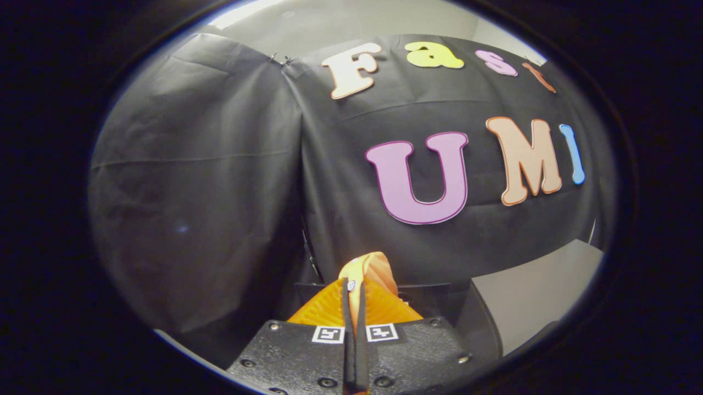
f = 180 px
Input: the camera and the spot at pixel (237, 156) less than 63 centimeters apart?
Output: yes
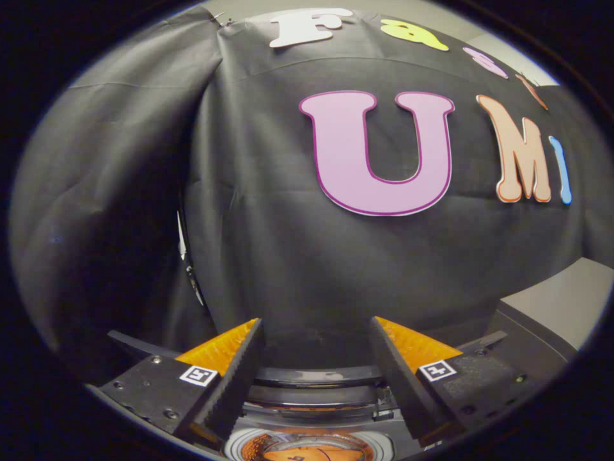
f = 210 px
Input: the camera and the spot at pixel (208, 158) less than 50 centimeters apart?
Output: yes
